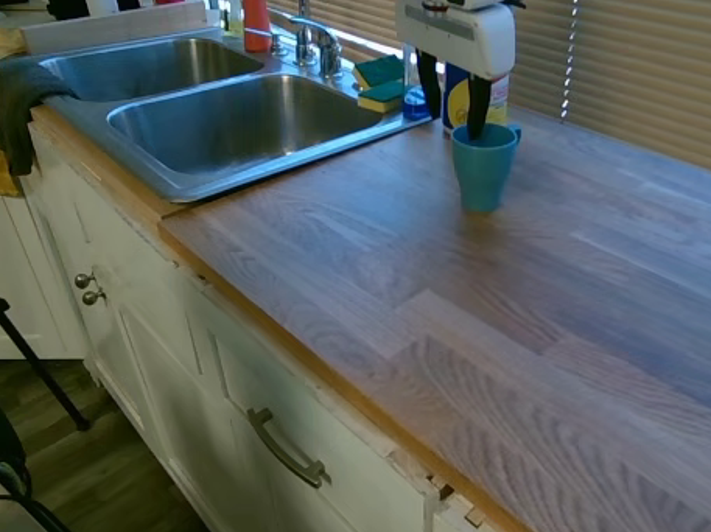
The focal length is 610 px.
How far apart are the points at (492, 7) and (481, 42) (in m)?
0.038
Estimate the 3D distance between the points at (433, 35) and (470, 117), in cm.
10.8
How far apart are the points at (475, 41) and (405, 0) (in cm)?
14.2
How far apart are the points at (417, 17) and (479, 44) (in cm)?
12.4
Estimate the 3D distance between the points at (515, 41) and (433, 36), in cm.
11.8
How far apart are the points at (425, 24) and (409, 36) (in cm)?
4.6
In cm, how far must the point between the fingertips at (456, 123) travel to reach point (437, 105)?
4.2
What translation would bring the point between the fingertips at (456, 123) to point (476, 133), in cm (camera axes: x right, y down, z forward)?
2.4, 1.8, -3.9
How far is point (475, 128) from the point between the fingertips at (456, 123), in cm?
5.3
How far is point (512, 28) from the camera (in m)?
0.654
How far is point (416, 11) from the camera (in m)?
0.748
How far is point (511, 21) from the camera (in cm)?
65.1
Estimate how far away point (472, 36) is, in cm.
67.1
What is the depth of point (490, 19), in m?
0.638
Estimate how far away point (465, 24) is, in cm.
67.2
